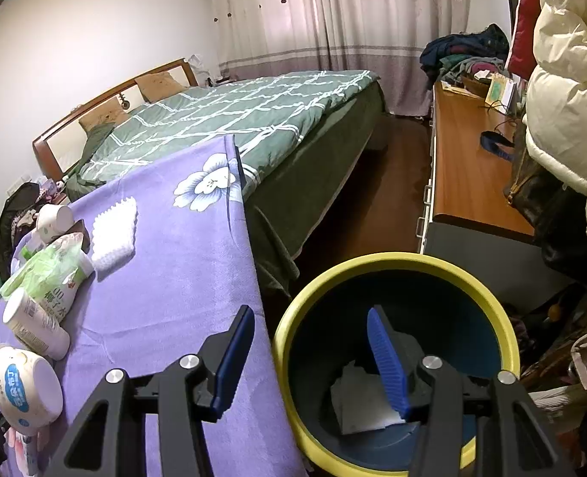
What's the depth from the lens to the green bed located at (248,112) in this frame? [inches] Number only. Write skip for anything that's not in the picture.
49.0
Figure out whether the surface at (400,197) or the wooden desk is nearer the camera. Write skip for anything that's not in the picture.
wooden desk
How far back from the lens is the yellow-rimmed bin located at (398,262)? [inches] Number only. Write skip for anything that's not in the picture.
10.6
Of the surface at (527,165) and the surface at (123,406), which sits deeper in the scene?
surface at (527,165)
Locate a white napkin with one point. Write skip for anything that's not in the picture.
(114,232)
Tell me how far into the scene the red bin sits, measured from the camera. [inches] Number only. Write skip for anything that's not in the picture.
skip
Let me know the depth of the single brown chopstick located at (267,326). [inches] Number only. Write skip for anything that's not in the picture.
skip
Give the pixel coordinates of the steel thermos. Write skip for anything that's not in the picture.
skip
